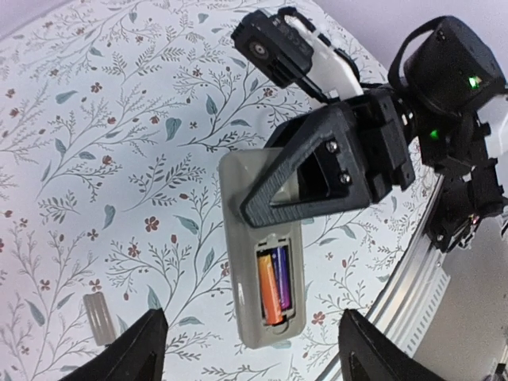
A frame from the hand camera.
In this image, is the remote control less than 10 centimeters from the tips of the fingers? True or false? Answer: true
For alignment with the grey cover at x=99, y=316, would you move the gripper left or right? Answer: left
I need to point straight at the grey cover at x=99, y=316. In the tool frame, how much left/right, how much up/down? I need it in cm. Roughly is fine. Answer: 16 centimeters to the left / 13 centimeters down
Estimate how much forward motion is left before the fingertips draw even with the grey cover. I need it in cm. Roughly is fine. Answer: approx. 9 centimeters
